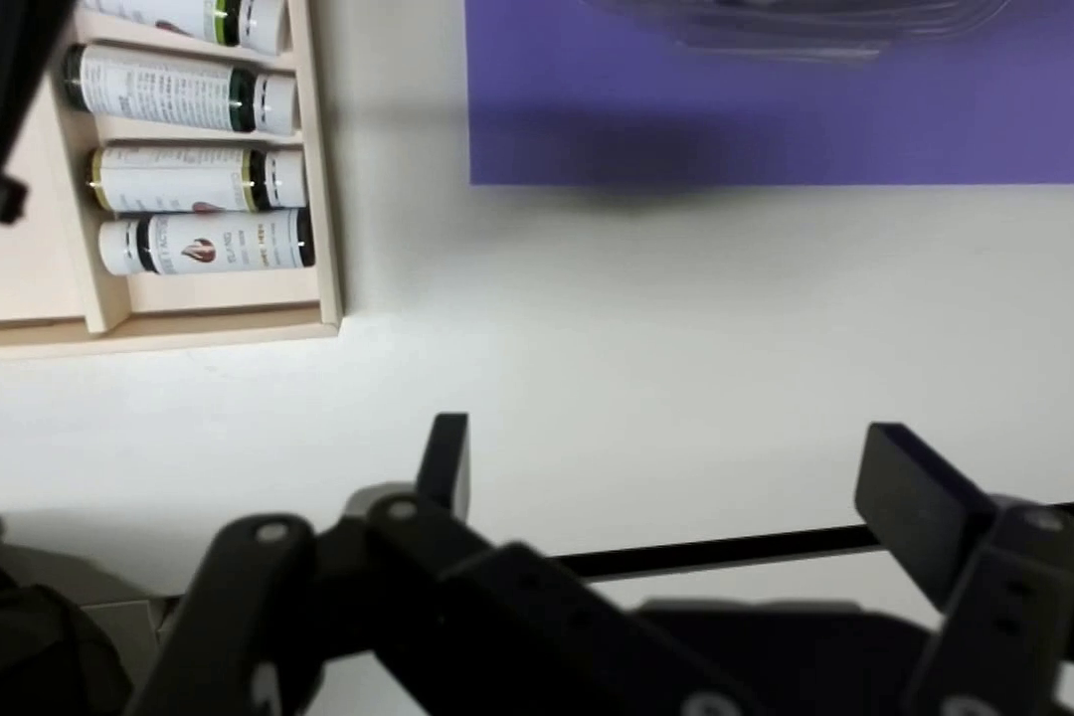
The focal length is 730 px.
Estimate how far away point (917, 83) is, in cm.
33.0
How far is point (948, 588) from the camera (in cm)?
12.9
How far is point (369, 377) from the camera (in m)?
0.337
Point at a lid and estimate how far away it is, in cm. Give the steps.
Pixel: (283, 162)
Edges: (282, 151), (287, 207)
Apparent size = sqrt((287 - 282)**2 + (207 - 151)**2) = 56 px
Physical size ~ 2.1 cm
Distance = focal length * physical size / apparent size = 730 * 2.1 / 56 = 27.4 cm
